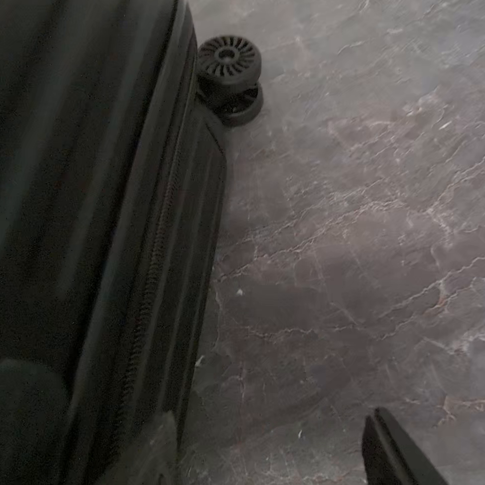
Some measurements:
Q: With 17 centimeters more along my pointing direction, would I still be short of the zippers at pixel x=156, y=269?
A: No
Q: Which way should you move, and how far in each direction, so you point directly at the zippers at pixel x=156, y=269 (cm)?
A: 5.7 centimeters to the left, then 0.7 centimeters up
